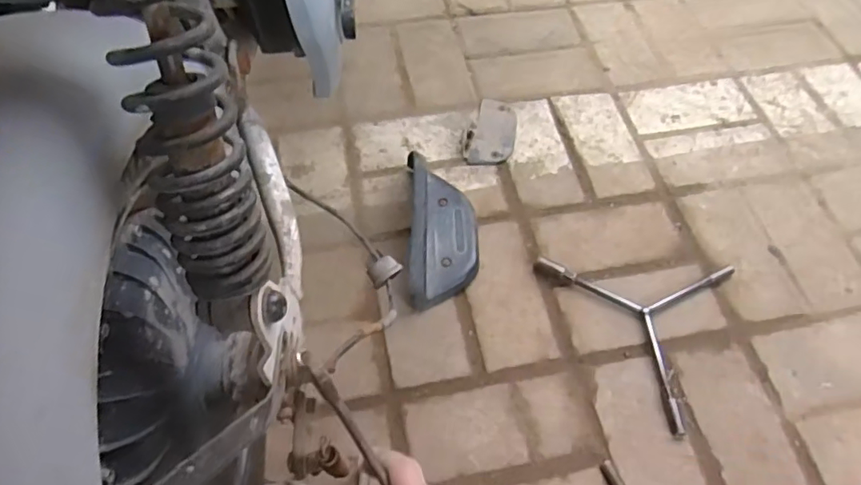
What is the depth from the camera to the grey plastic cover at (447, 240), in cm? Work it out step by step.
Edge pixels: (420, 153), (419, 311)
True size across the view ≈ 18.3 cm
Apparent size = √((420 - 419)² + (311 - 153)²) = 158 px
Focal length ≈ 570 px
Depth = focal length · true size / apparent size = 570 · 18.3 / 158 = 66.0 cm
